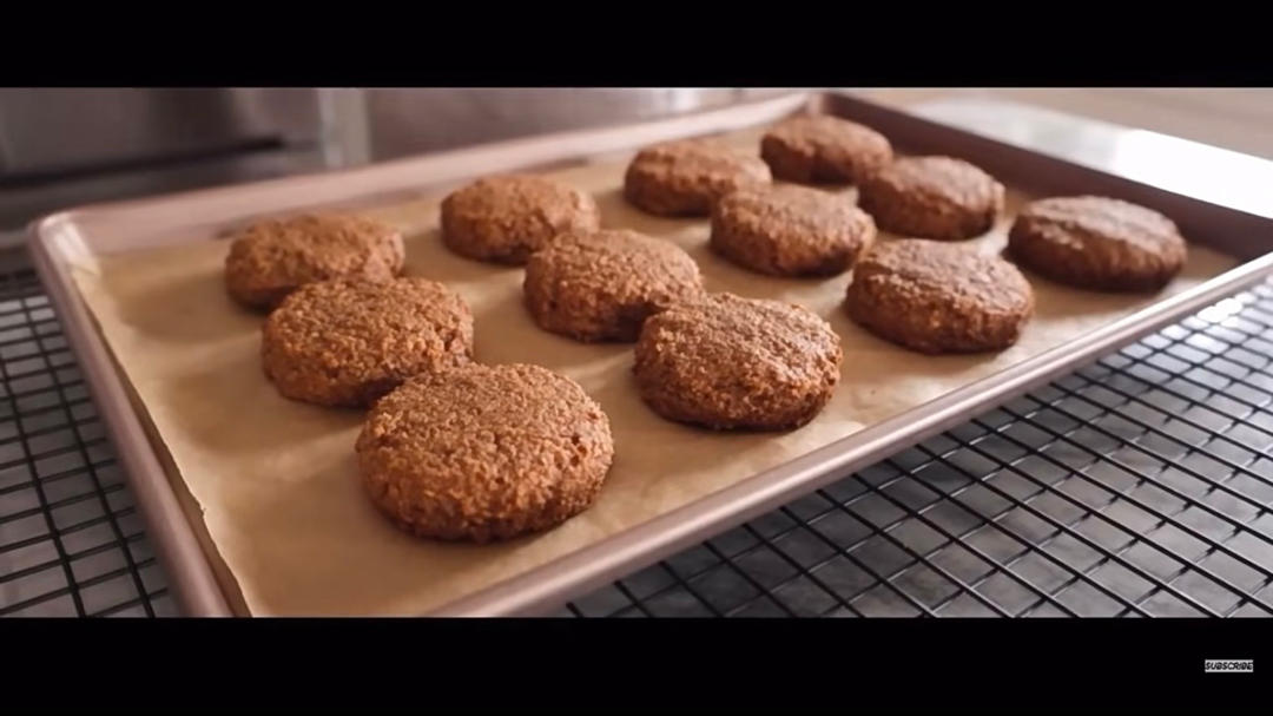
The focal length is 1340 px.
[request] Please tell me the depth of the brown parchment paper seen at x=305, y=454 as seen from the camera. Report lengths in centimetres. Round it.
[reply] around 39 cm
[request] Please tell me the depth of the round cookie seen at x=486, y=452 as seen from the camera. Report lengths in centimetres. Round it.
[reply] around 36 cm
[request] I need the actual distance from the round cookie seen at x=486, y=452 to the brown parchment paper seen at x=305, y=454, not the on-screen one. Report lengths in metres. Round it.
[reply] around 0.06 m
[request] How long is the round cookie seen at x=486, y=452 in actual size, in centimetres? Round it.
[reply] around 7 cm
